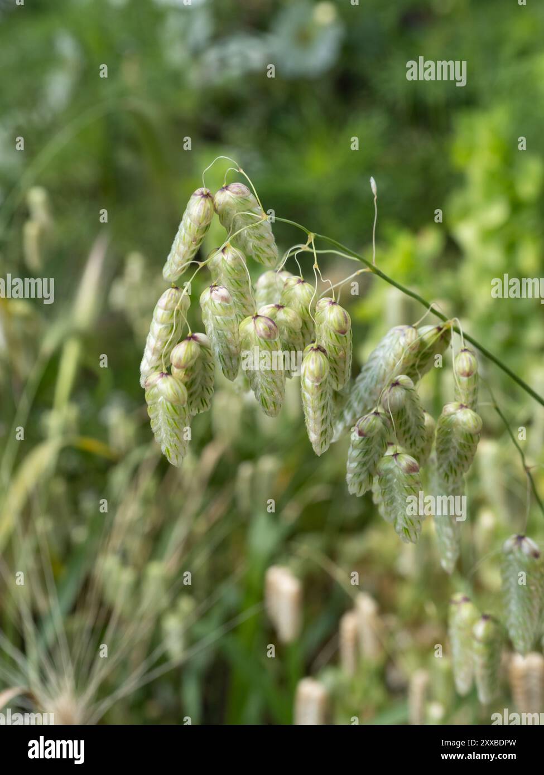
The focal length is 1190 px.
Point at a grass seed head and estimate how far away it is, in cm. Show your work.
Location: (189, 234)
Opposite edges: (169, 281), (207, 189)
Size in pixels = √((207 - 169)² + (281 - 189)²) = 100 px
Physical size ≈ 1.6 cm
Depth = focal length × physical size / size in pixels = 1190 × 1.6 / 100 = 19.0 cm
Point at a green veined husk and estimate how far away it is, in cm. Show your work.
Location: (317, 397)
Opposite edges: (313, 344), (321, 454)
Size in pixels = √((321 - 313)² + (454 - 344)²) = 110 px
Physical size ≈ 1.8 cm
Depth = focal length × physical size / size in pixels = 1190 × 1.8 / 110 = 19.5 cm
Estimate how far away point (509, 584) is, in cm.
22.5
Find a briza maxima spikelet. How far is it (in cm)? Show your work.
Location: (378, 374)
Opposite edges: (335, 439), (412, 325)
Size in pixels = √((412 - 335)² + (439 - 325)²) = 138 px
Physical size ≈ 2.5 cm
Depth = focal length × physical size / size in pixels = 1190 × 2.5 / 138 = 21.6 cm
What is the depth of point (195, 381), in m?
0.201
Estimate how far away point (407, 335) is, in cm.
21.2
